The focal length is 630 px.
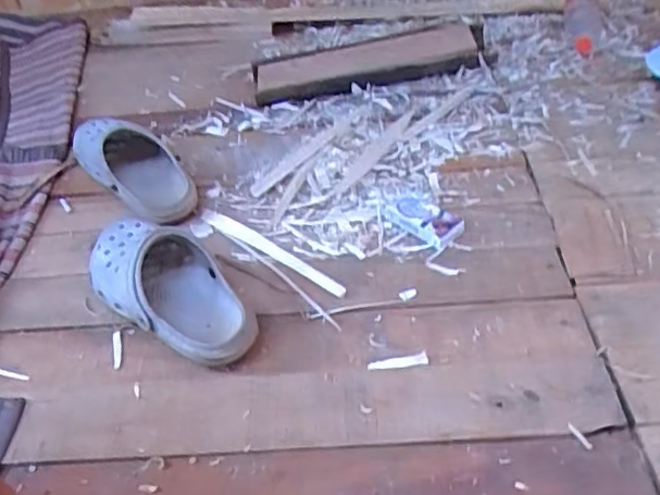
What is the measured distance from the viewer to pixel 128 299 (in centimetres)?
71.3

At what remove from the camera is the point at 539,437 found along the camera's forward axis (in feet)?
1.962

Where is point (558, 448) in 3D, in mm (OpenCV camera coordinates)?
(212, 187, 589)

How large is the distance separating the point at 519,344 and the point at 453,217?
8.05 inches

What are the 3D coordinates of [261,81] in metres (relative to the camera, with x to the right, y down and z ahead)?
(-0.122, -0.296, 1.129)

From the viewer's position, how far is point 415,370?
0.661 meters

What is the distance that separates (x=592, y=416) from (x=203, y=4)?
3.651 ft

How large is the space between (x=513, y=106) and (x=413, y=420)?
1.976 feet

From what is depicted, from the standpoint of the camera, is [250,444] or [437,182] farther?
[437,182]

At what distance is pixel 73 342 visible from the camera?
75.0 centimetres

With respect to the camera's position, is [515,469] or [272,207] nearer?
[515,469]

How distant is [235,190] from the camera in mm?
932

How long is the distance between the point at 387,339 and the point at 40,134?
726 millimetres

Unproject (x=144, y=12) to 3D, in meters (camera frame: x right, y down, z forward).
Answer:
(-0.388, -0.491, 1.327)

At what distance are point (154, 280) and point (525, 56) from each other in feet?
2.458

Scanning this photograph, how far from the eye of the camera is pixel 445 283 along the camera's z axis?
2.496ft

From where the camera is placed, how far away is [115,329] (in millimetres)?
752

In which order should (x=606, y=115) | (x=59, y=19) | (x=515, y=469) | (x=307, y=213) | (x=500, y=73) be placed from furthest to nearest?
(x=59, y=19), (x=500, y=73), (x=606, y=115), (x=307, y=213), (x=515, y=469)

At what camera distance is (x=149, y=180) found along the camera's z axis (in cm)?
94.0

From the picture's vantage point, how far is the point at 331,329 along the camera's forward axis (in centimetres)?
71.8

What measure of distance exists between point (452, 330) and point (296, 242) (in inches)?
9.53

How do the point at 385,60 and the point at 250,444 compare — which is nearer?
the point at 250,444

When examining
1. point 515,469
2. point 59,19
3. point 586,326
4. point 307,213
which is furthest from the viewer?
point 59,19
